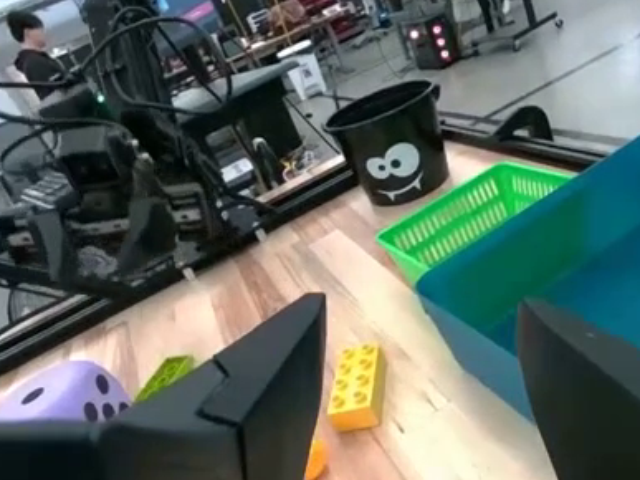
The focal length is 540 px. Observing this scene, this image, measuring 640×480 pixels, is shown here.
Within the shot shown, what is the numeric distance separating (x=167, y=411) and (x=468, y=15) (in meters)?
5.56

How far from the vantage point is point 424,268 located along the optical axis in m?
0.41

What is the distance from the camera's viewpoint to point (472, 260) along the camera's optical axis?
1.291 ft

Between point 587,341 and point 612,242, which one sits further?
point 612,242

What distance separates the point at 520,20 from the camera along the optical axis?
184.42 inches

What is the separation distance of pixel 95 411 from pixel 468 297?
29.7 cm

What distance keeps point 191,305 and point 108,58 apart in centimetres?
30.5

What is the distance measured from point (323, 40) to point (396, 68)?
0.79 m

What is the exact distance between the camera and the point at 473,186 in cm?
50.0

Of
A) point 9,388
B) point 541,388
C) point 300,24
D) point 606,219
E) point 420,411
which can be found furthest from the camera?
point 300,24

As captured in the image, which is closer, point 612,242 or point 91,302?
point 612,242

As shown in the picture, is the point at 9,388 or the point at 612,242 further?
the point at 9,388

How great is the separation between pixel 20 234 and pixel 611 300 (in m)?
0.50

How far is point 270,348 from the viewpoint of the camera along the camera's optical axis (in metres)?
0.08

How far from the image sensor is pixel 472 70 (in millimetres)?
4308

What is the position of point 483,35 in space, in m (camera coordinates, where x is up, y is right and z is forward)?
(1.870, 1.500, 4.740)

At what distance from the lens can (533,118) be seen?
666 millimetres

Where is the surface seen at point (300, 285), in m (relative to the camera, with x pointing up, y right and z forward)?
(-0.049, -0.020, 0.590)

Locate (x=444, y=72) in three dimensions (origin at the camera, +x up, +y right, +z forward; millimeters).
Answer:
(1478, 1096, 4611)

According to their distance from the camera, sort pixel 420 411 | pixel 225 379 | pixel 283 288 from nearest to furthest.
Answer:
pixel 225 379 → pixel 420 411 → pixel 283 288

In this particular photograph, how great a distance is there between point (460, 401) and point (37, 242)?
386 mm

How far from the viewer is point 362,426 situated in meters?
0.37

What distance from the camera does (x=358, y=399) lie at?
0.36 m
